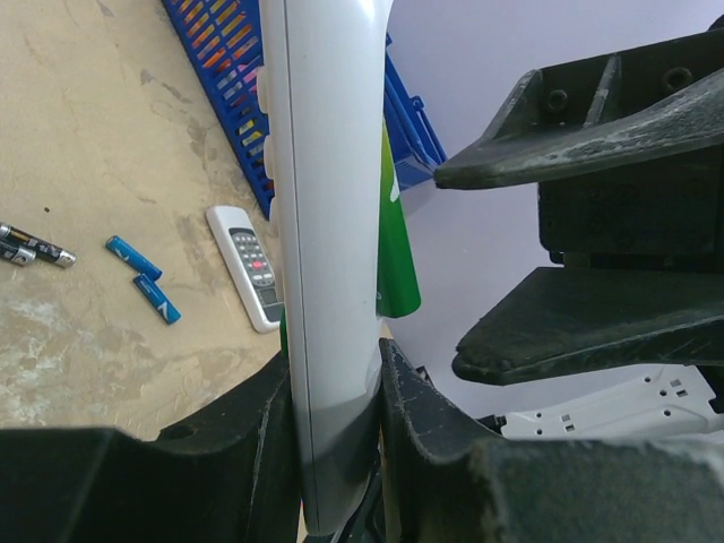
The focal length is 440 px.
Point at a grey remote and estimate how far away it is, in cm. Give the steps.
Location: (249, 266)
Edges: (223, 206), (276, 330)
Apparent span = sqrt((276 - 223)**2 + (330 - 206)**2) = 135 px
True span ~ 13.4 cm
Depth = focal length * true span / apparent span = 440 * 13.4 / 135 = 43.7 cm
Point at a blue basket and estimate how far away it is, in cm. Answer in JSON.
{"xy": [243, 68], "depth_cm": 51.2}
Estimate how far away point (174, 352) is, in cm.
32.7
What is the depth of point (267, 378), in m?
0.103
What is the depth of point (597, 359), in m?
0.098
